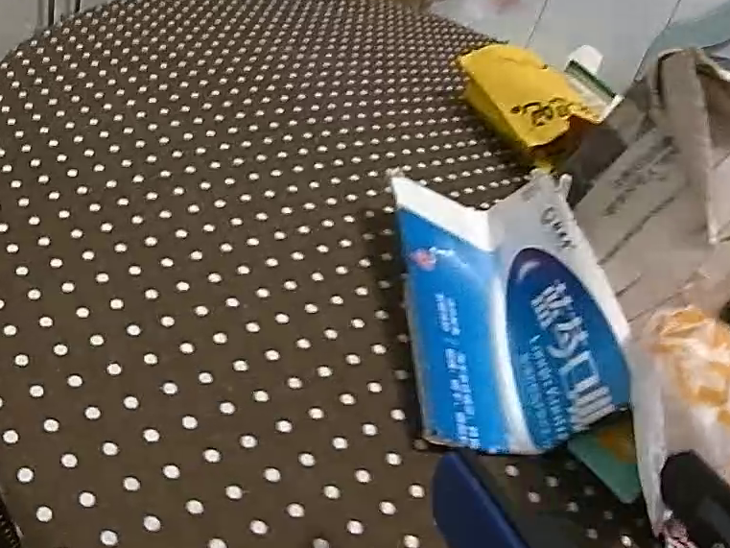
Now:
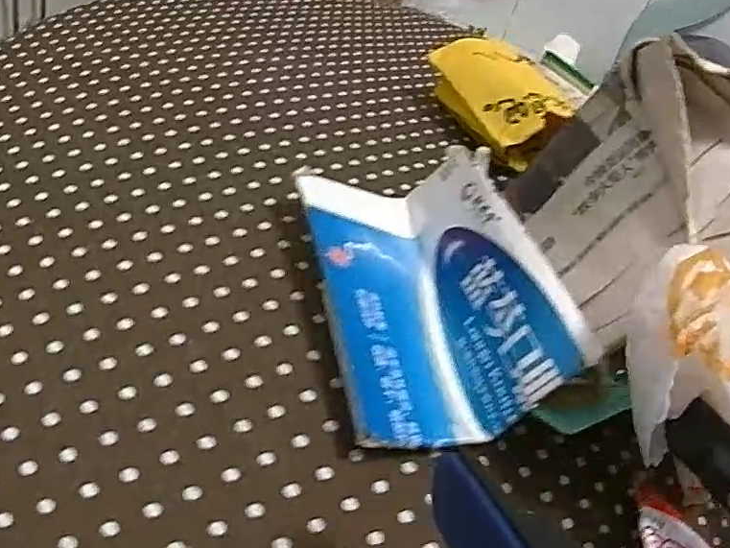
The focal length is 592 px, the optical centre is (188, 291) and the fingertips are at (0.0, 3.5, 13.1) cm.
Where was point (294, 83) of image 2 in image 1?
[333, 80]
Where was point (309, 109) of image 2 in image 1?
[348, 104]
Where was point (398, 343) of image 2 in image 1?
[468, 349]
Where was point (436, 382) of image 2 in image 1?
[498, 392]
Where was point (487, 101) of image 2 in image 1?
[515, 103]
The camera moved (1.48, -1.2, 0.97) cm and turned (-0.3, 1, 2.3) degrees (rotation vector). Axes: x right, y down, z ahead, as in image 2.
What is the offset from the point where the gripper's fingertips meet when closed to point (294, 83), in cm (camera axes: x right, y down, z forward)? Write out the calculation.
In image 1: (333, 80)
Lens distortion: too large to triangulate
Estimated depth: about 31.6 cm
Right of the camera: about 6.0 cm
Down from the camera: about -11.7 cm
Offset = (right, down, depth) - fingertips = (6.0, -11.7, 31.6) - (0.0, 3.5, 13.1) = (6.0, -15.2, 18.5) cm
Is that point where the fingertips would close? no
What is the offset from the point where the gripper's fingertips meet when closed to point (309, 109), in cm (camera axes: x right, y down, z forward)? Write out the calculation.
In image 1: (348, 104)
Lens distortion: too large to triangulate
Estimated depth: about 29.8 cm
Right of the camera: about 6.4 cm
Down from the camera: about -9.6 cm
Offset = (right, down, depth) - fingertips = (6.4, -9.6, 29.8) - (0.0, 3.5, 13.1) = (6.4, -13.1, 16.7) cm
Is that point where the fingertips would close? no
